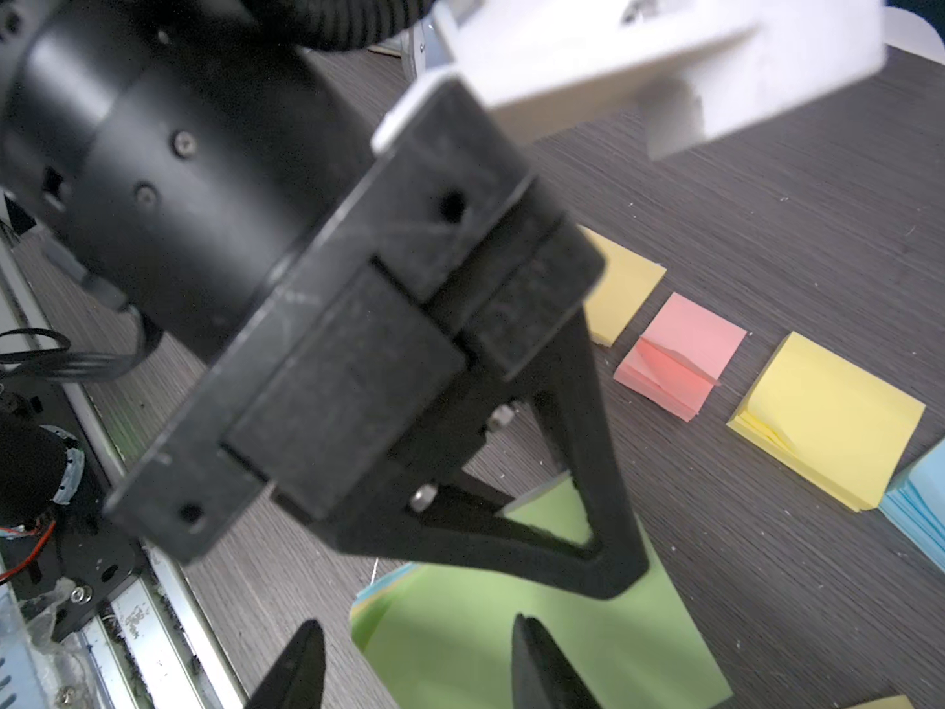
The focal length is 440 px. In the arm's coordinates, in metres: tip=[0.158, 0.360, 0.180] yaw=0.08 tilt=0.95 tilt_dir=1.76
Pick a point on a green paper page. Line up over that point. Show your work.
Green paper page: pixel (433, 618)
Where the gripper would land: (438, 637)
Gap right in the image ≈ -0.001 m
Gap up in the image ≈ 0.004 m
Image right, in the arm's axes = (cos(yaw), sin(yaw)) = (cos(0.08), sin(0.08)) = (0.997, 0.080)
Image up, in the arm's axes = (-sin(yaw), cos(yaw)) = (-0.080, 0.997)
Move = gap right · image right + gap up · image up = -0.001 · (0.997, 0.080) + 0.004 · (-0.080, 0.997) = (-0.001, 0.004) m
Goal = tip + move = (0.158, 0.360) + (-0.001, 0.004) = (0.157, 0.364) m
Length of the move = √((-0.001)² + 0.004²) = 0.004 m
Lined up already (within 0.02 m)? 0.004 < 0.02, so yes
